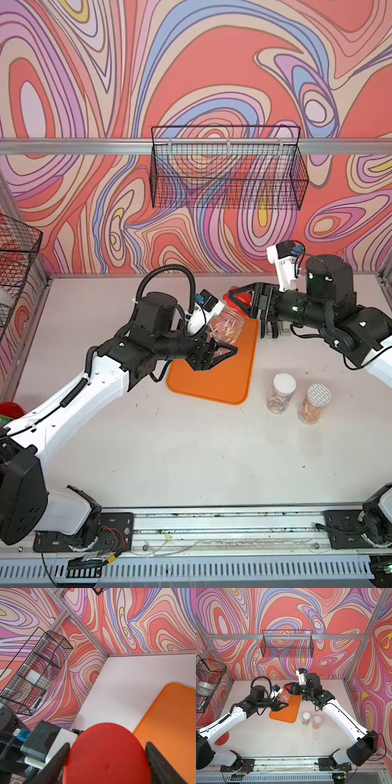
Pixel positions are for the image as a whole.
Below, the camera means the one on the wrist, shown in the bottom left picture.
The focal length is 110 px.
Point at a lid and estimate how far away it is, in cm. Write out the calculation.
Position in the image: (107, 756)
Opposite edges: (68, 753), (145, 753)
Apparent span = 145 - 68 = 77 px
Actual span: about 5.6 cm
Distance from the camera = focal length * actual span / apparent span = 110 * 5.6 / 77 = 8.0 cm
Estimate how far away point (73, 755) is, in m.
0.076
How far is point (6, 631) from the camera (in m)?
0.506
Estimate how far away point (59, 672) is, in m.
0.690
